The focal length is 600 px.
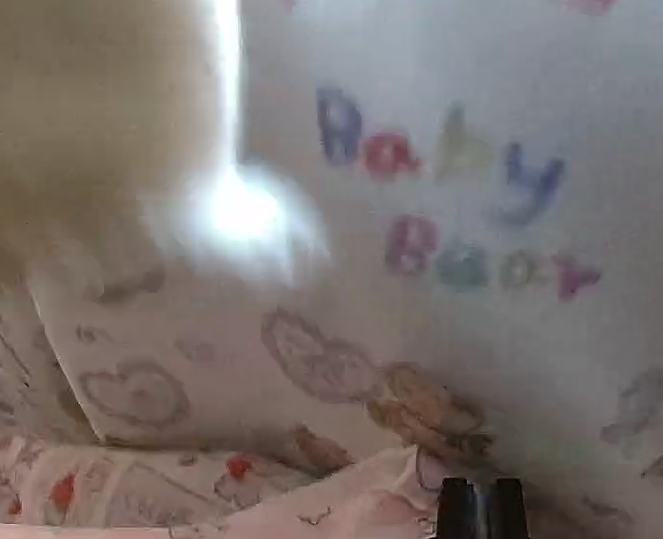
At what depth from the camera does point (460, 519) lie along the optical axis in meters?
0.10

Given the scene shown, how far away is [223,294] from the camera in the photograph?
0.444 ft

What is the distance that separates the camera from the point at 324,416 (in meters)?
0.14

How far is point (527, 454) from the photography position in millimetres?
107

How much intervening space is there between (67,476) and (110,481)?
0.02 metres

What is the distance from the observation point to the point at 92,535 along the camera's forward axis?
0.17 m

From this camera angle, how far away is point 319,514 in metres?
0.14

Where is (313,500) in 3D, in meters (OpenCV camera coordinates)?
(-0.006, 0.058, 0.145)

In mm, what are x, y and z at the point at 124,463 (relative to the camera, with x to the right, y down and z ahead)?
(-73, 62, 186)

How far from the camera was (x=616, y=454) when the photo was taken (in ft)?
0.30

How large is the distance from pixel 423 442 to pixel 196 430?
0.08m

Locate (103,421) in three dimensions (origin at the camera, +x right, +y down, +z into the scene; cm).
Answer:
(-8.0, 4.8, 18.9)

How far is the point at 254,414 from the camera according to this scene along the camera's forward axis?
0.16 meters

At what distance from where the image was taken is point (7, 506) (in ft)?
0.63

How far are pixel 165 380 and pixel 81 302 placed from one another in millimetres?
33

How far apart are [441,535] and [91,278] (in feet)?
0.37
